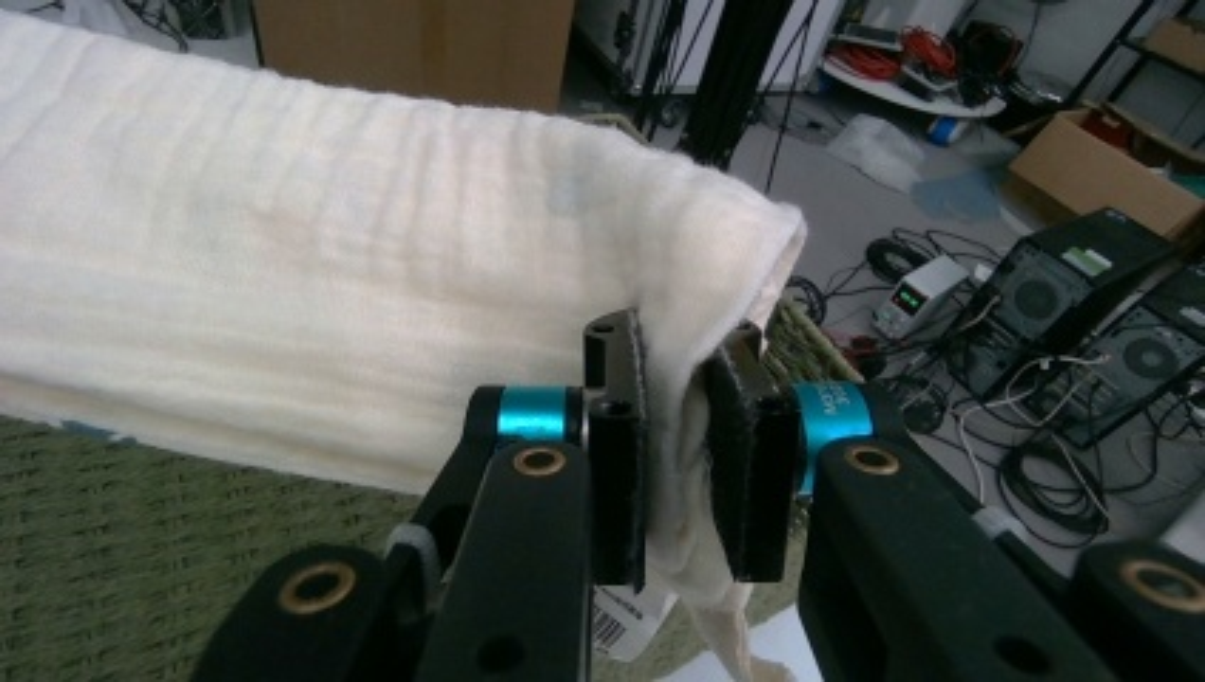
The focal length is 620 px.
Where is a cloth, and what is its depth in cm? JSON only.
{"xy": [302, 254], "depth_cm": 14.5}
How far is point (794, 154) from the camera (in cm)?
207.4
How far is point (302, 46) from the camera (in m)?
1.44
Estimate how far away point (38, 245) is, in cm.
13.6
